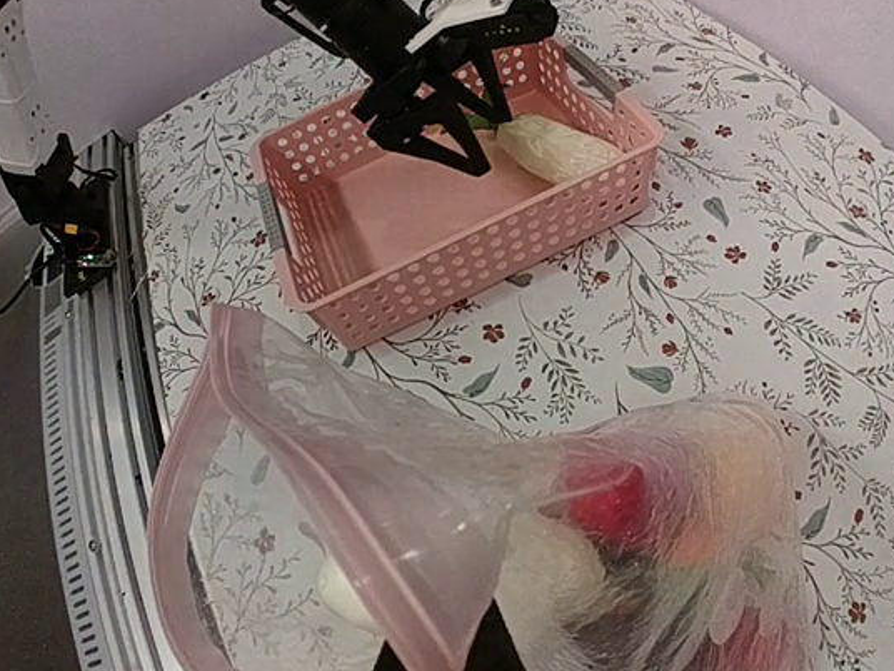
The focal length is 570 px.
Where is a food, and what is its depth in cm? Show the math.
Position in the image: (561, 154)
Endpoints: (544, 180), (565, 125)
Size in pixels = sqrt((565 - 544)**2 + (180 - 125)**2) = 59 px
True size ~ 4.9 cm
Depth = focal length * true size / size in pixels = 570 * 4.9 / 59 = 47.3 cm
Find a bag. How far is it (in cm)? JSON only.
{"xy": [631, 543], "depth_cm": 26.2}
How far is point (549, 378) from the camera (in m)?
0.388
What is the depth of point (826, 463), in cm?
30.2
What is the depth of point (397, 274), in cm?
37.9
